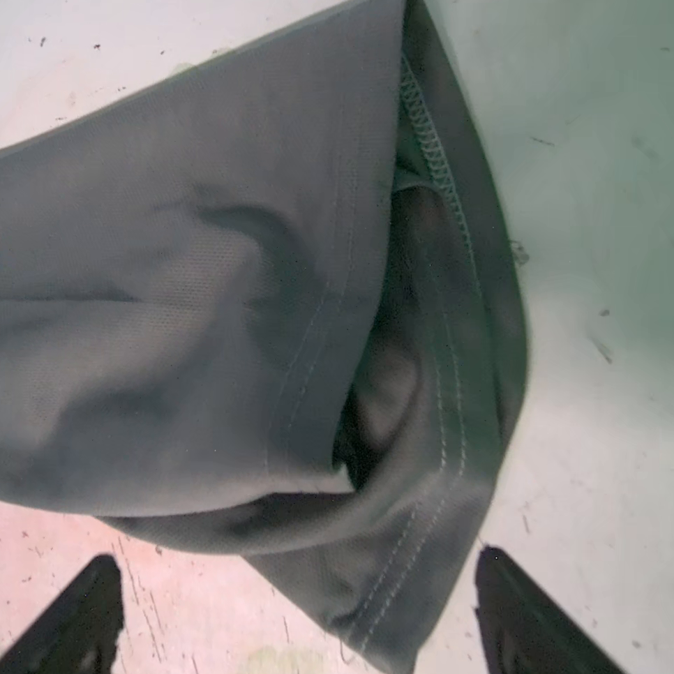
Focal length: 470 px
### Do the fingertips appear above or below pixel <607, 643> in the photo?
above

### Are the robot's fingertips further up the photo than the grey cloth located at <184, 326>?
no

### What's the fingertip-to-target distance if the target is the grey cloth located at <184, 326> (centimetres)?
10.2 centimetres

